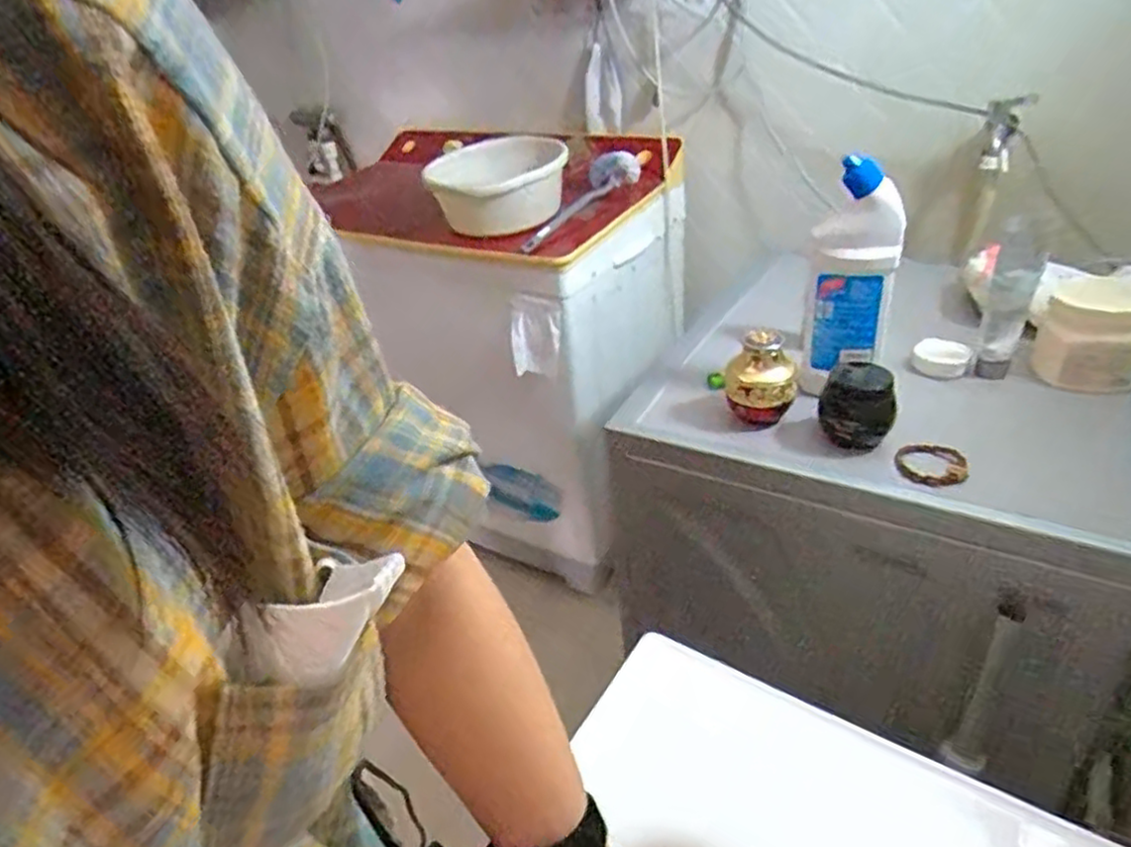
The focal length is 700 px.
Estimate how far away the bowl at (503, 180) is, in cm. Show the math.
Edge pixels: (425, 188), (569, 152)
Physical span ~ 27.6 cm
Span in the image = sqrt((569 - 425)**2 + (188 - 152)**2) = 148 px
Distance from the camera = focal length * physical span / span in the image = 700 * 27.6 / 148 = 130.5 cm
